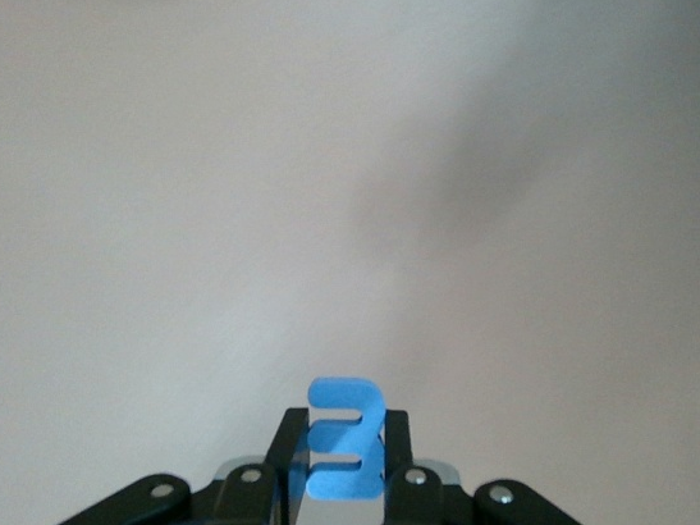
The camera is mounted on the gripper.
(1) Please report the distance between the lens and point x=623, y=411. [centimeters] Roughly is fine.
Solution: ~29 cm
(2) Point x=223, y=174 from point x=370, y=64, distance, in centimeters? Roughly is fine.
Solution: ~10 cm
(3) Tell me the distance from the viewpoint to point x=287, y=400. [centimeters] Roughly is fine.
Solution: ~30 cm
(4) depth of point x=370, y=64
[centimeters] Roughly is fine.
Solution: ~27 cm
